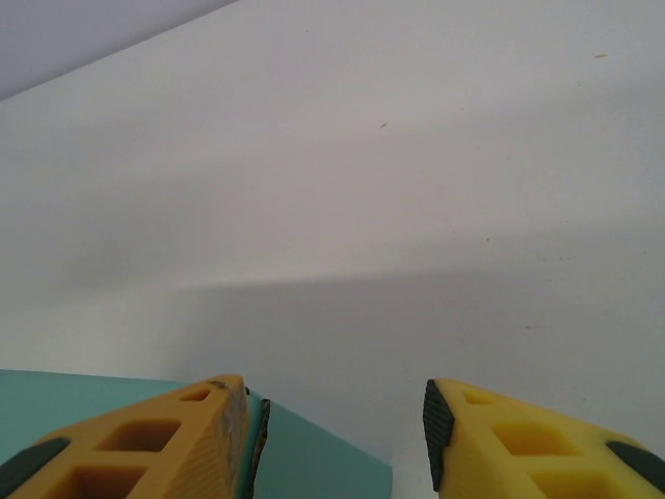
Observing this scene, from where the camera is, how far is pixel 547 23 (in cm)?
24.1

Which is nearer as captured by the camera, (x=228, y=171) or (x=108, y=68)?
(x=228, y=171)

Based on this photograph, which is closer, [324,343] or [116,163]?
[324,343]

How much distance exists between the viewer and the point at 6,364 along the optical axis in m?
0.304

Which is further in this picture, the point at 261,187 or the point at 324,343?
the point at 261,187

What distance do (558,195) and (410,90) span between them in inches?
4.68

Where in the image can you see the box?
(312, 469)

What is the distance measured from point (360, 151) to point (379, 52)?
0.090 m

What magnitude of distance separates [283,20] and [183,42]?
0.133 m

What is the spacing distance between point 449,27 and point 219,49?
227 millimetres

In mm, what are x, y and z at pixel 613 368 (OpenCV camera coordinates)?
(106, 45, 152)

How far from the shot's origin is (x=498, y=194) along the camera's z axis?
204 mm

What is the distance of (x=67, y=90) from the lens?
1.669 feet

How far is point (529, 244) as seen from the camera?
18.6 centimetres

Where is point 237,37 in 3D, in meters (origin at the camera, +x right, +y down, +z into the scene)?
(-0.094, -0.203, 0.388)

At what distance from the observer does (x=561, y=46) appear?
0.752 ft

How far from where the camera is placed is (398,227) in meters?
0.219

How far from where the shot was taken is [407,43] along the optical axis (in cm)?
28.4
